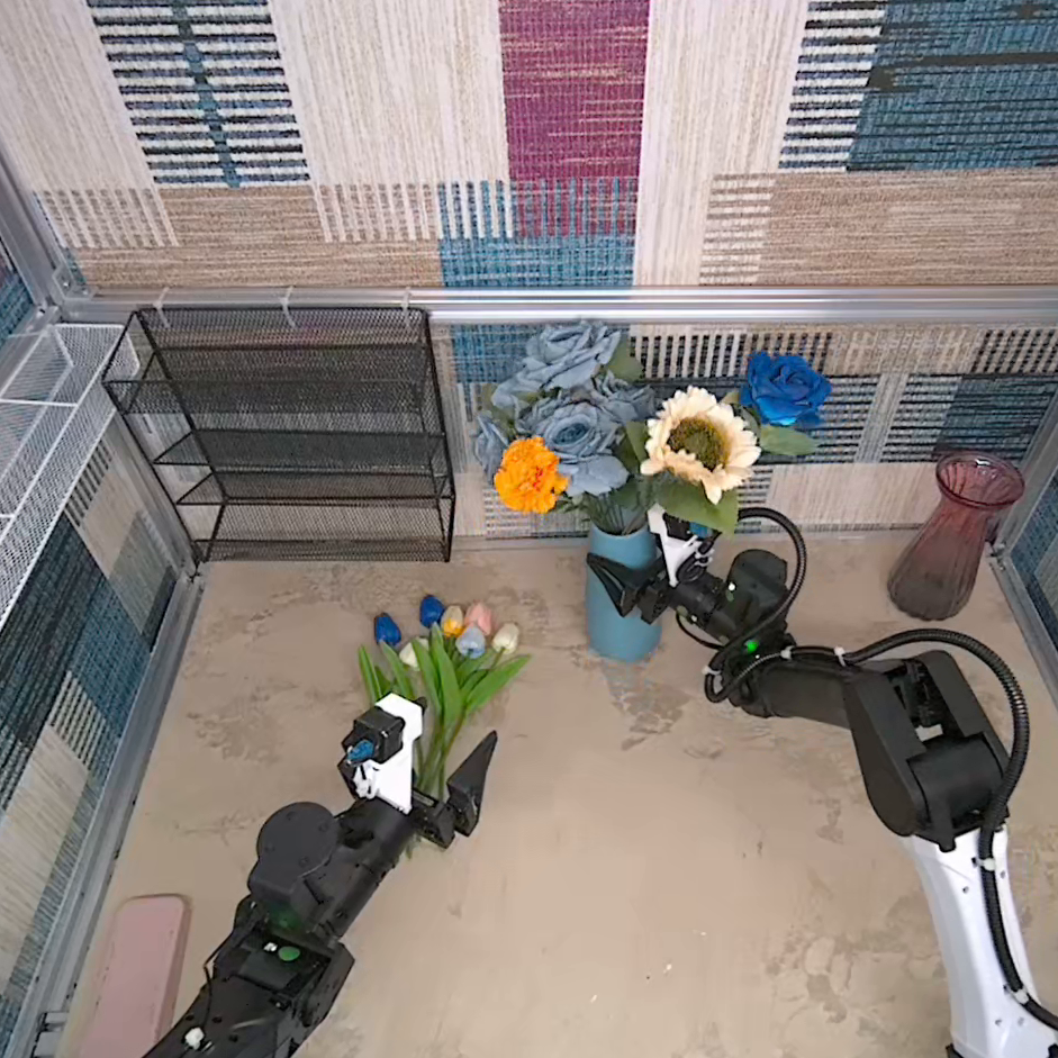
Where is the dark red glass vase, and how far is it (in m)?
(937, 576), 1.081 m
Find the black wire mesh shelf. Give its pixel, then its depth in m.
(278, 432), 1.122 m
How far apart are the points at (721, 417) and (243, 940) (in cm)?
56.6
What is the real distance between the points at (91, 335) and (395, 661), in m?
0.50
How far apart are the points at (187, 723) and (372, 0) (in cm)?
79.0
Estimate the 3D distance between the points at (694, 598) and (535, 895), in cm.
36.2
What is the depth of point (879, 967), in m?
0.86
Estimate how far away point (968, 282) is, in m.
0.99
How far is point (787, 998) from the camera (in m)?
0.84
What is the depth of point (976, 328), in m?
1.04
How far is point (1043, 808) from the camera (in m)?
0.97
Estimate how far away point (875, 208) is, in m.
0.92
